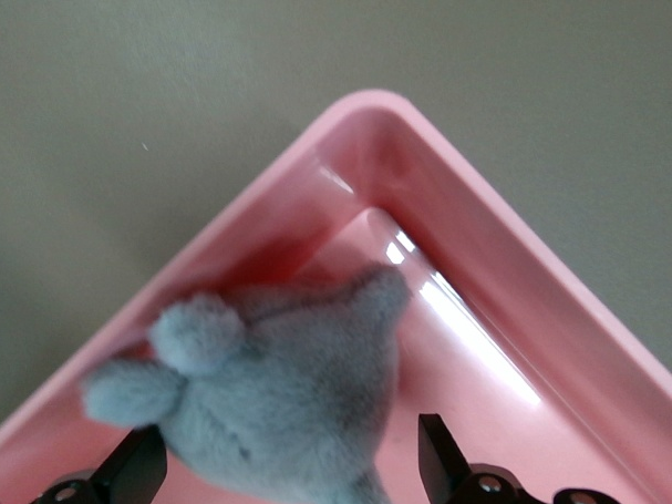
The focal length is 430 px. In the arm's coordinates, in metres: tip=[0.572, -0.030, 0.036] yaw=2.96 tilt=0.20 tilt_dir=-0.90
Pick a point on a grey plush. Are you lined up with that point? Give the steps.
Grey plush: at (279, 405)
Spot straight below the gripper: (292, 423)
Gap right in the picture ≈ 0.004 m
Gap up in the picture ≈ 0.017 m
Picture right, in the arm's axes = (cos(yaw), sin(yaw)) = (cos(2.96), sin(2.96)) = (-0.984, 0.181)
Picture up, in the arm's axes = (-sin(yaw), cos(yaw)) = (-0.181, -0.984)
Move = gap right × picture right + gap up × picture up = 0.004 × (-0.984, 0.181) + 0.017 × (-0.181, -0.984) = (-0.007, -0.016) m
Target = tip + move = (0.572, -0.030) + (-0.007, -0.016) = (0.565, -0.046) m
Length of the move = √((-0.007)² + (-0.016)²) = 0.017 m
Lined up (within 0.02 m)? 0.017 < 0.02, so yes
